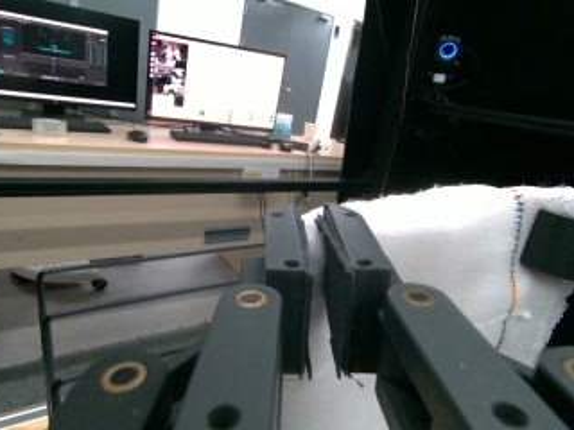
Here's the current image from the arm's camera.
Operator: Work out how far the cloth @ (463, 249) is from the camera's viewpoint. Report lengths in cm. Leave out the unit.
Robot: 15.1
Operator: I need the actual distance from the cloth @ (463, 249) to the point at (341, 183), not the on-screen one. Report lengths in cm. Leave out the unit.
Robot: 131.1
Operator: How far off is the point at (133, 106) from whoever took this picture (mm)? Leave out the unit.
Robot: 1618
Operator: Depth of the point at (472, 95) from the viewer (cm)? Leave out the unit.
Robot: 138.8
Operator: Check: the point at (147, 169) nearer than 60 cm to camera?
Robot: No.
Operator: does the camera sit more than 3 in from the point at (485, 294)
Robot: Yes.
